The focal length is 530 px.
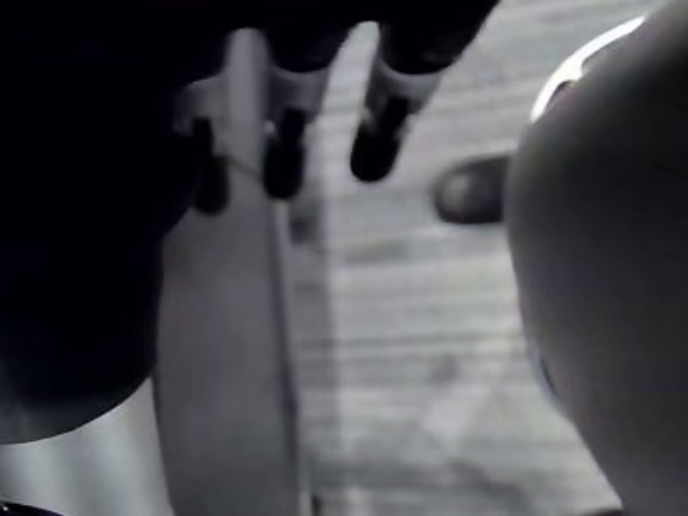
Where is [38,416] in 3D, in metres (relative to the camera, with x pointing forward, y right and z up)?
(0.065, -0.040, -0.021)

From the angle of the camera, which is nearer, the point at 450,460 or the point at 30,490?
the point at 30,490

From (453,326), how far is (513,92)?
0.23 meters

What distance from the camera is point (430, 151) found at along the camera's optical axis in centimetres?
55.7

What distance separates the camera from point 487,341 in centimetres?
56.2

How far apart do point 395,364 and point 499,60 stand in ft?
1.03

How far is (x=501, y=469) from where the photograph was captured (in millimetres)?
568

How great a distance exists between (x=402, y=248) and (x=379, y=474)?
24.3 centimetres

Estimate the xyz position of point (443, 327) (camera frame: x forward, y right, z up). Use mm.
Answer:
(566, 98, -71)

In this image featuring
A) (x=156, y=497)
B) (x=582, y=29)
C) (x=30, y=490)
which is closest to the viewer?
(x=30, y=490)

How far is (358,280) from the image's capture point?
57.1 cm

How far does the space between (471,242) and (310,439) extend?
0.27 meters

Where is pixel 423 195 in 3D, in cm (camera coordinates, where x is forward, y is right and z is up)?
(56.0, 7.7, 6.3)

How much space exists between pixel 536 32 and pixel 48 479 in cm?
57.9

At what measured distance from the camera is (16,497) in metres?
0.07

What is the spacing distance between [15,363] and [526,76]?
56.3 cm

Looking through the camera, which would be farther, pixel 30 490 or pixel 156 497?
pixel 156 497

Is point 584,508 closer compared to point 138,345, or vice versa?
point 138,345

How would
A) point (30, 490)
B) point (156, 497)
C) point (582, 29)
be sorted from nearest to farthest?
point (30, 490) → point (156, 497) → point (582, 29)

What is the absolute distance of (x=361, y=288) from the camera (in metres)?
0.57

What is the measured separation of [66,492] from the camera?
0.07m

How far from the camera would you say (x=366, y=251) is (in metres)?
0.57

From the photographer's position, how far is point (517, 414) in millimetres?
563
